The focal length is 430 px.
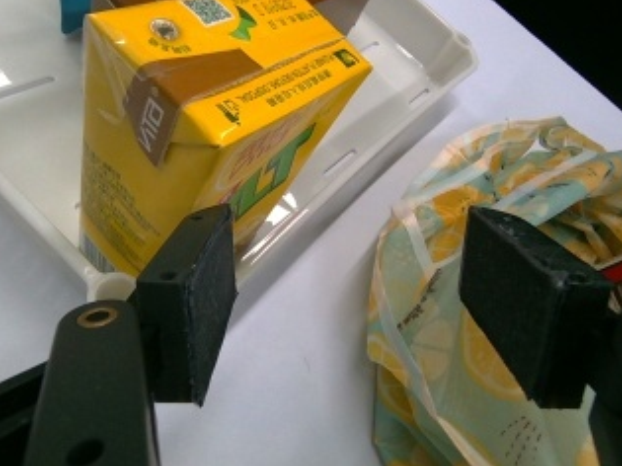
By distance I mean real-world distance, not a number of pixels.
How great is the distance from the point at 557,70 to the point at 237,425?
0.50 metres

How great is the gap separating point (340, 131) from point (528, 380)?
8.39 inches

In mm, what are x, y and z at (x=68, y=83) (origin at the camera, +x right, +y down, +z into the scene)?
(-117, -72, 203)

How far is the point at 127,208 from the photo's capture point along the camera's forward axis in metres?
0.12

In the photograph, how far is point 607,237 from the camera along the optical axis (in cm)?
31.3

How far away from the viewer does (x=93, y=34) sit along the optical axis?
3.46 inches

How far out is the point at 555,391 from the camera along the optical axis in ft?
0.25

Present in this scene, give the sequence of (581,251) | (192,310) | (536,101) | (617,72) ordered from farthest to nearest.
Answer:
(617,72)
(536,101)
(581,251)
(192,310)

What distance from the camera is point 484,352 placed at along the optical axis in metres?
0.16

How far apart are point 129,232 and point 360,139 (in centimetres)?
18.2

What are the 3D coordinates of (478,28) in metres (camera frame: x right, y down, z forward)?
(0.173, -0.212, 0.441)

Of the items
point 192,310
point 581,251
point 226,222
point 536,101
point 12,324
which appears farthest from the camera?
point 536,101

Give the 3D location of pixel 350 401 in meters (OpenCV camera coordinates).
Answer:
(0.017, 0.074, 0.188)

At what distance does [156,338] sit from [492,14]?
1.743 feet

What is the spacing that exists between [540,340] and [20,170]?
19.3 cm

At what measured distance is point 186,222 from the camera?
0.318 ft

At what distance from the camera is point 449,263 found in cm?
18.9

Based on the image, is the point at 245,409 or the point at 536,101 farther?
the point at 536,101

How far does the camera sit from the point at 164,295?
70mm

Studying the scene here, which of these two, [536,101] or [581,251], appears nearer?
[581,251]

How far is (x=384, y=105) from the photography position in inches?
11.93

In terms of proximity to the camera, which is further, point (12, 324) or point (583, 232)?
point (583, 232)

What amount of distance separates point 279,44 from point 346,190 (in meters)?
0.15
